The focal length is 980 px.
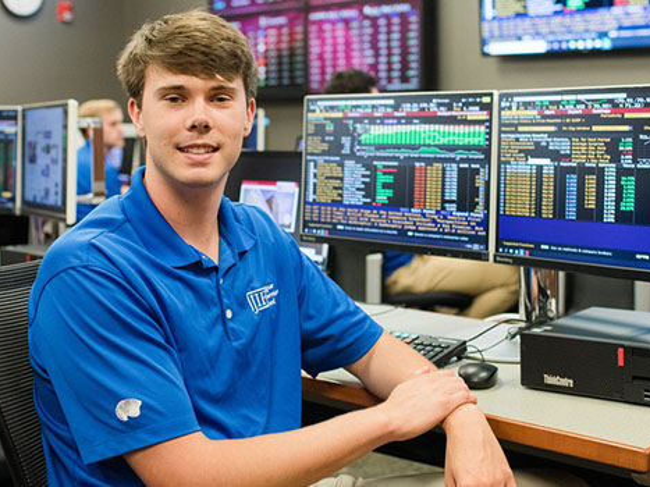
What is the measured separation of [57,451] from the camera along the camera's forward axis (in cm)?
133

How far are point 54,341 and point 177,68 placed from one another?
0.41 metres

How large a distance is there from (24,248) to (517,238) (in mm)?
1613

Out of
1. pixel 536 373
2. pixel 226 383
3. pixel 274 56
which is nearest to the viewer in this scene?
pixel 226 383

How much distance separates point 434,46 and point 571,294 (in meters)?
3.21

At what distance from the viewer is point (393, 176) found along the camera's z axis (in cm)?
222

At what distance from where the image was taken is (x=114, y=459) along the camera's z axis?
49.6 inches

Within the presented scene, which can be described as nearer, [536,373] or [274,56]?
[536,373]

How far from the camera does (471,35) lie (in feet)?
17.3

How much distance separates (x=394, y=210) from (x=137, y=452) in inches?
44.8

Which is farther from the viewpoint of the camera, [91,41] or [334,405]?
[91,41]

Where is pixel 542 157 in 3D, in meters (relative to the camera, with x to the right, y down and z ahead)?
(0.42, -0.17, 1.90)

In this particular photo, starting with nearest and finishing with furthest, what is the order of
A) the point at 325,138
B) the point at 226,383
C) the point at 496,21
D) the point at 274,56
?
the point at 226,383 < the point at 325,138 < the point at 496,21 < the point at 274,56

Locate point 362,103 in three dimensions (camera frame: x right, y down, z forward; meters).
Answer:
(0.09, -0.32, 2.27)

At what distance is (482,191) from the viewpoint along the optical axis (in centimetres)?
204

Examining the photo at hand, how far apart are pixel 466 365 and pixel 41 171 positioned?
2.06 m

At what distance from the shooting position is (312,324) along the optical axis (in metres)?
1.59

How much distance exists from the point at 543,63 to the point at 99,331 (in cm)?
411

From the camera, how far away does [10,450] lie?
143cm

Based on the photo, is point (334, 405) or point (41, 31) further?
point (41, 31)

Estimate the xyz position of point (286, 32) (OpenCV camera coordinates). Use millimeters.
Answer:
(-230, -1252, 5831)

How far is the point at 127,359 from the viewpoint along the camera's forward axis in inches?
47.8

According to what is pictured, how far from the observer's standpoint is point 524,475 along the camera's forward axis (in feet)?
5.13
